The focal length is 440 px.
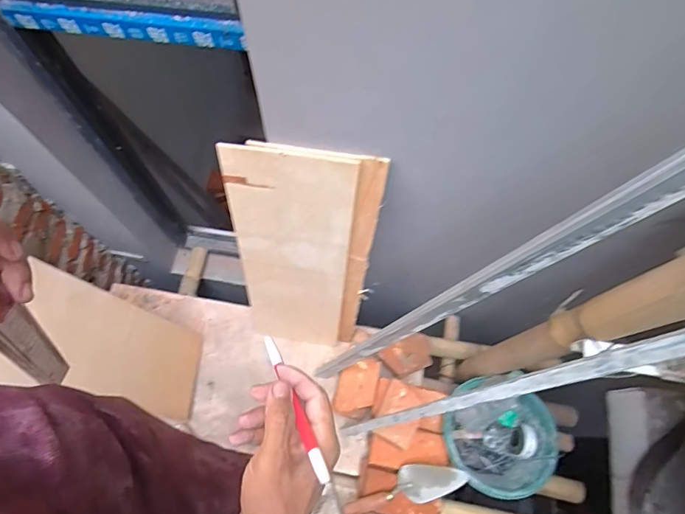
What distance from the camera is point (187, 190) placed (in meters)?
1.679

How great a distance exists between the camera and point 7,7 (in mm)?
626

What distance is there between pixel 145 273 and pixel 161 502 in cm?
142.4

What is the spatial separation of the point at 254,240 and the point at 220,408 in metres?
0.555

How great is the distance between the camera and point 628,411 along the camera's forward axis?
2.994ft

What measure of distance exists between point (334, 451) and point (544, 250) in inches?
13.32

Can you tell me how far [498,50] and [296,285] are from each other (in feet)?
2.187

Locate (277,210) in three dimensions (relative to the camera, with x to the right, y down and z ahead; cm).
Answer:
(-13.2, -9.3, 86.6)

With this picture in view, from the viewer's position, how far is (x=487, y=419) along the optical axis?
3.657 feet

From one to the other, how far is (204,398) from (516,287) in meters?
0.911

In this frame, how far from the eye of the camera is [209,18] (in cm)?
64.1

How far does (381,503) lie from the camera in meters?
1.054

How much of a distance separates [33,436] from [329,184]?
0.613m

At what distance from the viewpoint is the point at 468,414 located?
1145 mm

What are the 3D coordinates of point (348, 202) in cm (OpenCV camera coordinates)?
(0.9, -10.2, 82.3)

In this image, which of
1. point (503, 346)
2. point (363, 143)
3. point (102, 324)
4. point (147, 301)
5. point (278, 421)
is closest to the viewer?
point (278, 421)

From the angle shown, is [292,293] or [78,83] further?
[292,293]

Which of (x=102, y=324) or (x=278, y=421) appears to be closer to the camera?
(x=278, y=421)

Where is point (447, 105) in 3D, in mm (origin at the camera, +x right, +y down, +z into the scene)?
(161, -237, 696)

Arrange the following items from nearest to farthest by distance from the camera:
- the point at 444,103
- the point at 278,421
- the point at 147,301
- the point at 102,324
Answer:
1. the point at 278,421
2. the point at 444,103
3. the point at 102,324
4. the point at 147,301

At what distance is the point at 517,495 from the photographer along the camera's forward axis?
1.043m

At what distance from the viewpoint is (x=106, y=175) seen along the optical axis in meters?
1.042
